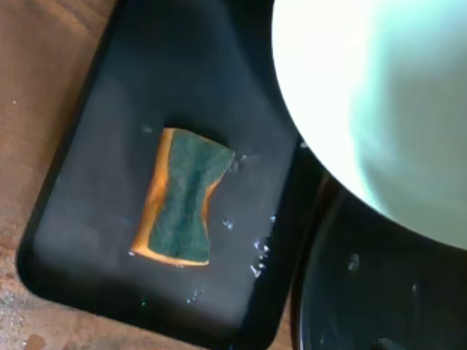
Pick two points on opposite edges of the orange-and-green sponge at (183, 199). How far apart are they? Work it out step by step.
Real size ≈ 9.1 cm
Endpoints: (167, 263), (200, 137)
Size in pixels = √((200 - 167)² + (263 - 137)²) = 130 px
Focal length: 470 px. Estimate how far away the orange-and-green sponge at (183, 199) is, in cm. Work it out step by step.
Distance = focal length · real size / size in pixels = 470 · 9.1 / 130 = 32.9 cm
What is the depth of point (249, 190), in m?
0.372
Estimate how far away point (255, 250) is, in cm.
37.0
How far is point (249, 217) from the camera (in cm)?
37.1
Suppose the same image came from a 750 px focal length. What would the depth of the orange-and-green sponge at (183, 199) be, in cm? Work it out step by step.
Distance = focal length · real size / size in pixels = 750 · 9.1 / 130 = 52.5 cm
